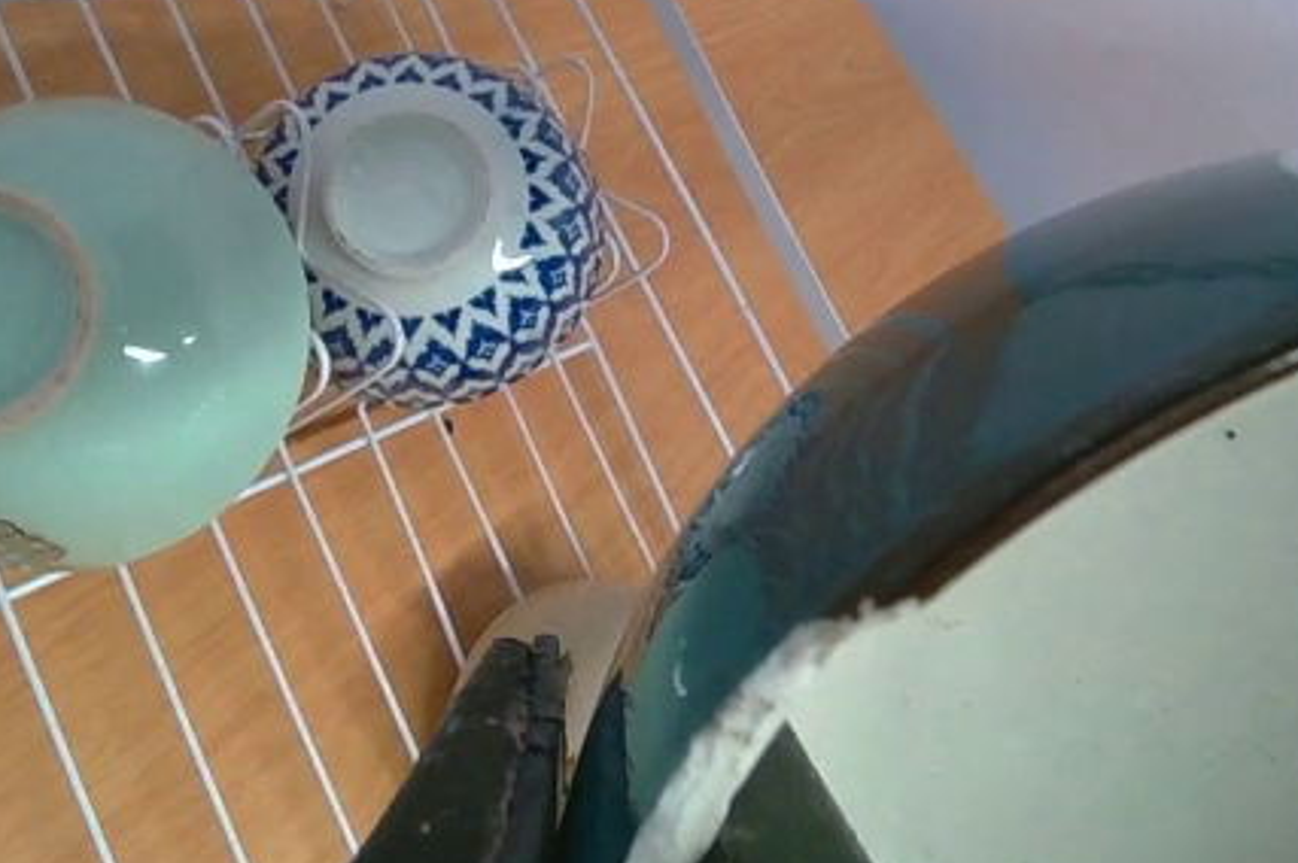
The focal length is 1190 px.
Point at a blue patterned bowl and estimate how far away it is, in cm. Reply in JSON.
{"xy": [436, 186], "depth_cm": 33.9}
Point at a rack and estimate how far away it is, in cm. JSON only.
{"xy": [205, 712], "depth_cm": 33.7}
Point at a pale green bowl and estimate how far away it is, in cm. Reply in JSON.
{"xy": [62, 296], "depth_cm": 24.7}
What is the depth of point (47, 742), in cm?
31.0
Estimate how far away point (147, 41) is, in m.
0.41
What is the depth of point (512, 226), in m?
0.35
